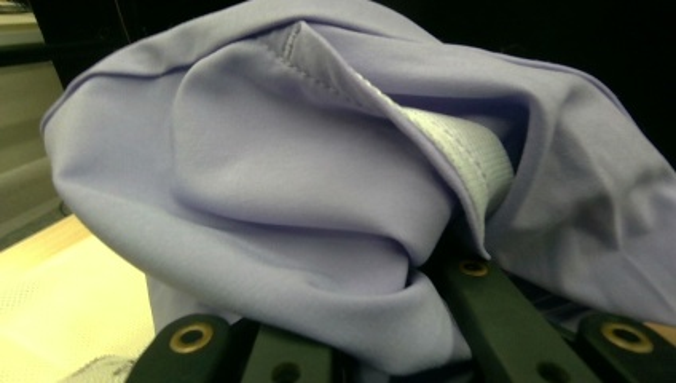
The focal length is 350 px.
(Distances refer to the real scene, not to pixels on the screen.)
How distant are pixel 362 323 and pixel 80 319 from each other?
14.95 inches

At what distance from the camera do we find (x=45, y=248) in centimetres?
40.2

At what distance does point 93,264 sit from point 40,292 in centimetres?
5.1

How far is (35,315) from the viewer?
1.075ft

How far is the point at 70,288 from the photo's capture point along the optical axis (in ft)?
1.174

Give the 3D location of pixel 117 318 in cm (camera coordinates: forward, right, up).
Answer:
(33.4, -21.5, -12.3)

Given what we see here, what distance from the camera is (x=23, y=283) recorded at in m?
0.356

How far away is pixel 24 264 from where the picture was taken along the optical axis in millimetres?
377

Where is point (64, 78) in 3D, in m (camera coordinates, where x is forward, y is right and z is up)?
(1.016, -0.811, 0.334)

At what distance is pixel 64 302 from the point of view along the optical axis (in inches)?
13.50

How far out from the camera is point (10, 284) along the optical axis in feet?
1.154

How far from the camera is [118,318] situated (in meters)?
0.335

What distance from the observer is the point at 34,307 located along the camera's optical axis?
13.18 inches

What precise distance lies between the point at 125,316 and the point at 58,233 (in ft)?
0.584

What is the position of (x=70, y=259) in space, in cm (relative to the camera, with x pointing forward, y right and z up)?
(38.8, -30.2, -7.6)

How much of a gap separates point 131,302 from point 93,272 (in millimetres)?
68
